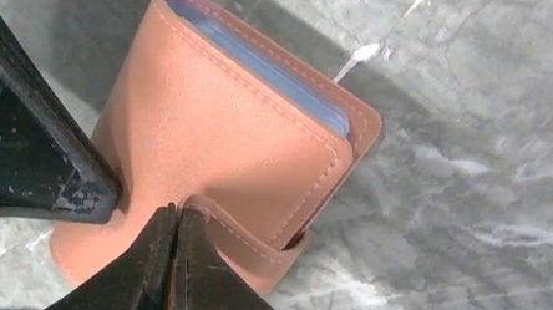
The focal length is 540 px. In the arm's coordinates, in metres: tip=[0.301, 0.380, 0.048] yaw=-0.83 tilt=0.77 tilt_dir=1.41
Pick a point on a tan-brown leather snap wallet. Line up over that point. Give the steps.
Tan-brown leather snap wallet: pixel (234, 137)
Spot straight below the gripper: (238, 182)
Error right in the image ≈ 0.013 m
Error up in the image ≈ 0.023 m
Image right, in the arm's axes = (cos(yaw), sin(yaw)) = (cos(-0.83), sin(-0.83)) = (0.675, -0.738)
Image up, in the arm's axes = (-sin(yaw), cos(yaw)) = (0.738, 0.675)
Move = error right × image right + error up × image up = 0.013 × (0.675, -0.738) + 0.023 × (0.738, 0.675) = (0.026, 0.006) m
Target = tip + move = (0.301, 0.380) + (0.026, 0.006) = (0.327, 0.386) m
Length of the move = √(0.026² + 0.006²) = 0.027 m
Lined up before the move (within 0.02 m)? 0.027 ≥ 0.02, so no
